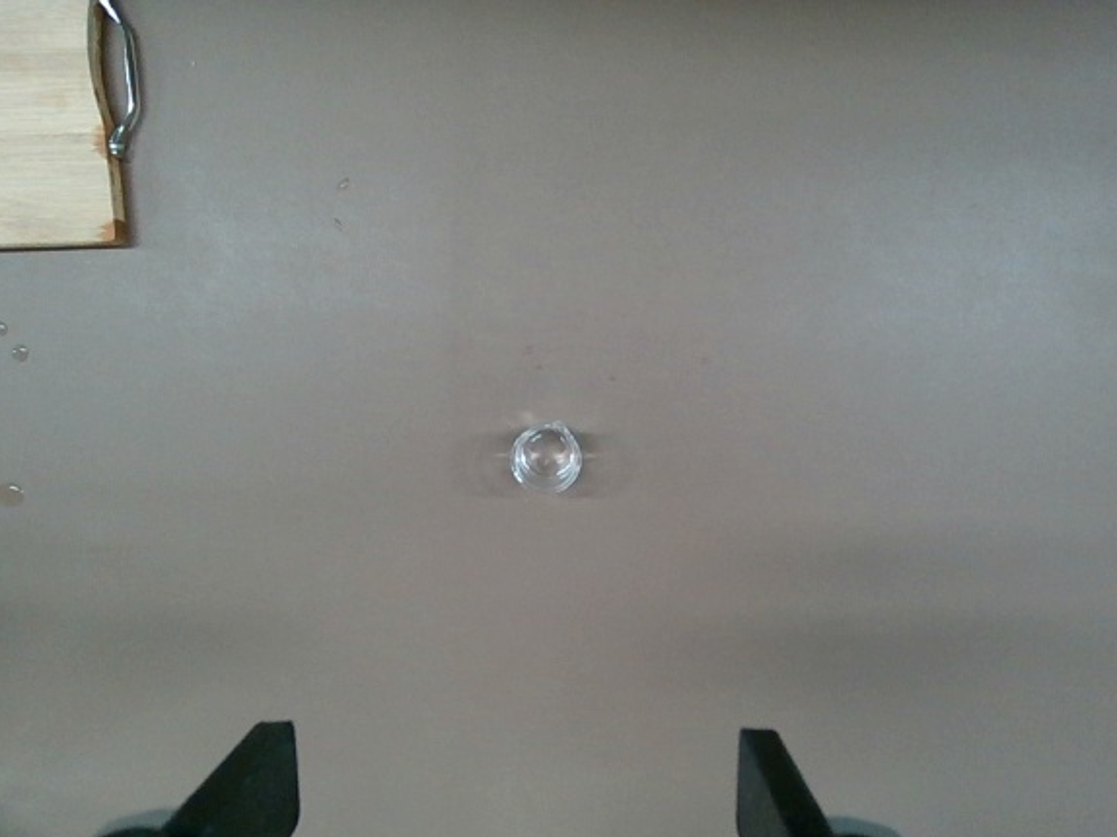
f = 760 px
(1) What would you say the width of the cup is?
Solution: roughly 5.4cm
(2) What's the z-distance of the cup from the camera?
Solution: About 57.3cm from the camera.
